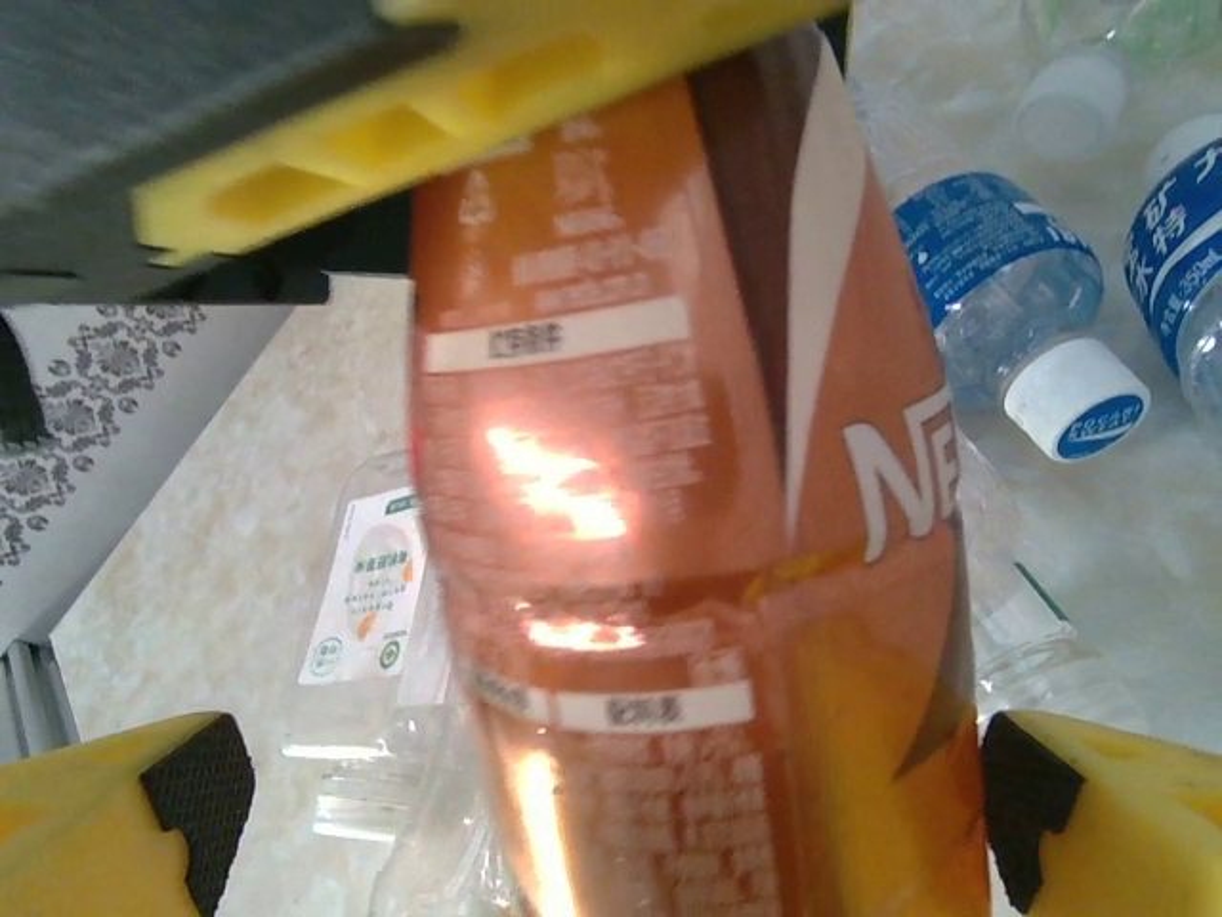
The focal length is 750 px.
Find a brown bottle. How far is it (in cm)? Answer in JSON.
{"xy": [684, 476], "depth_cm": 6.0}
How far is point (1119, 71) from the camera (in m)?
0.254
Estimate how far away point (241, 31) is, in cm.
4.0
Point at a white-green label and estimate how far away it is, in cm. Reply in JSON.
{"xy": [367, 612], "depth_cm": 30.8}
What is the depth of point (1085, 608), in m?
0.215
